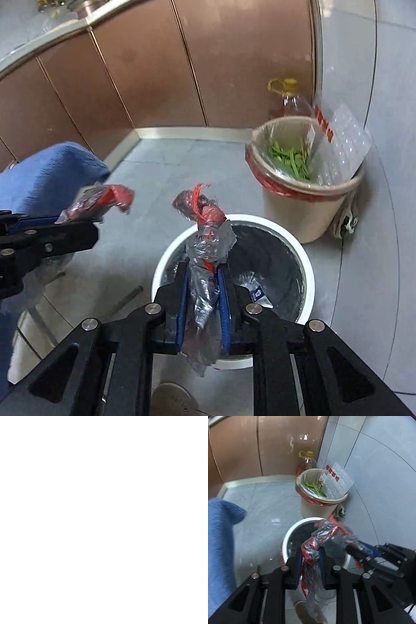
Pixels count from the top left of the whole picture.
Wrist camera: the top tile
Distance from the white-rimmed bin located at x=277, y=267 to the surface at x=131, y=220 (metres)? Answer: 0.581
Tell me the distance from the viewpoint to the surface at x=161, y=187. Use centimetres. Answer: 83.1
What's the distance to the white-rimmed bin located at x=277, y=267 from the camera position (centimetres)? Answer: 36.5
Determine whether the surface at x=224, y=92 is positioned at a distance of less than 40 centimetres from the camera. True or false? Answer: False.
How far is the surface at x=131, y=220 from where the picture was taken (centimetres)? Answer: 75.4
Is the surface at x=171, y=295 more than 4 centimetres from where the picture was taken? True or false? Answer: True.
